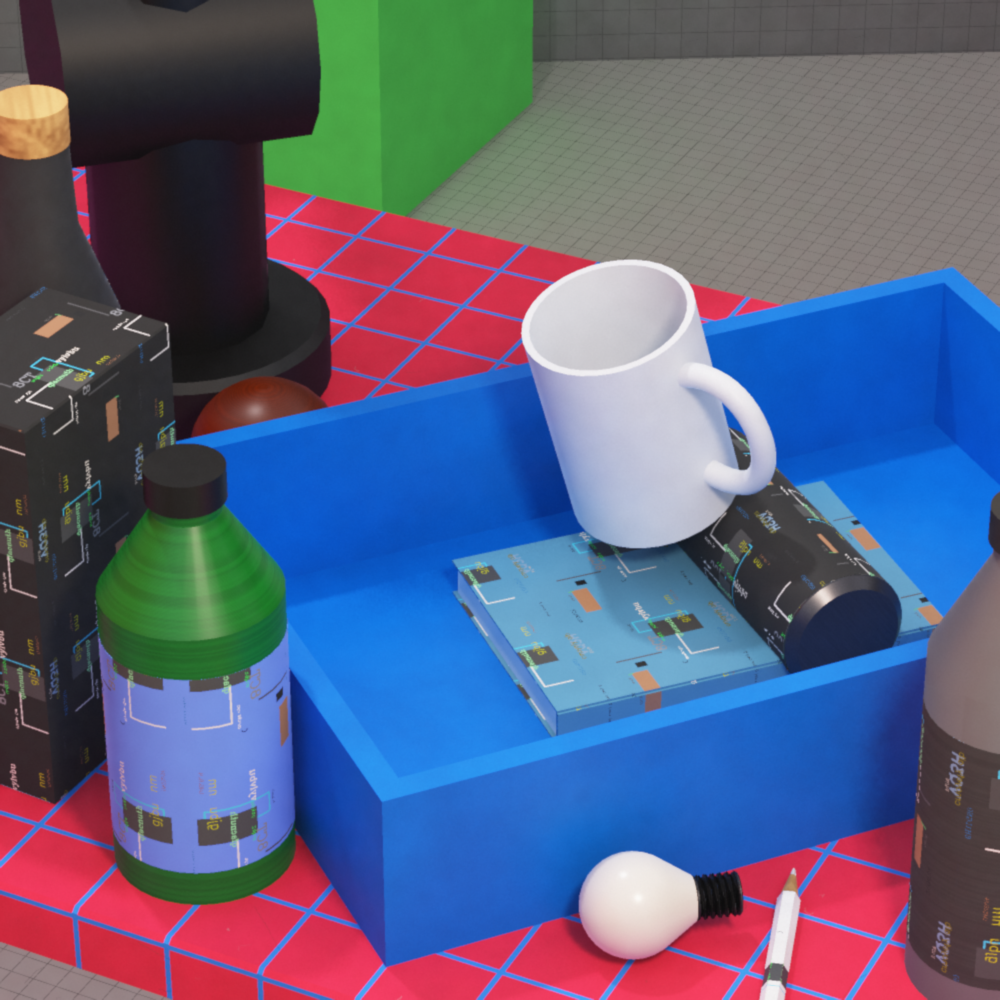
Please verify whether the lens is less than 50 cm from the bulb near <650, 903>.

nope

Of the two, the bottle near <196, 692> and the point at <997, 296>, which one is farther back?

I'd go with the point at <997, 296>.

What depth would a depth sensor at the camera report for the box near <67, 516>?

136 cm or so.

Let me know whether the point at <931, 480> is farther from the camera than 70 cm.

yep

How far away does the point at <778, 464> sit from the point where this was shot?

Close to 161 cm.

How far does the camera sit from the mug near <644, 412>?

Maybe 144 cm.

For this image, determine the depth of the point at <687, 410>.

Its depth is about 145 cm.

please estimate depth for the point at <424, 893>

Somewhere near 132 cm.

